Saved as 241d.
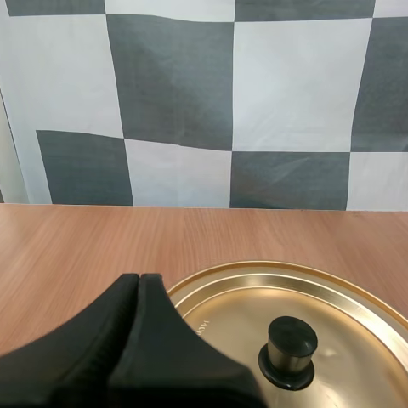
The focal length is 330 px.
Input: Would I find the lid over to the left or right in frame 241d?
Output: Right
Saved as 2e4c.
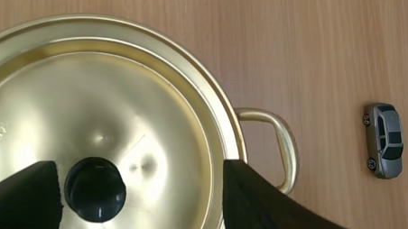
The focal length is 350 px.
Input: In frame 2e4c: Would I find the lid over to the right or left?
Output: Left
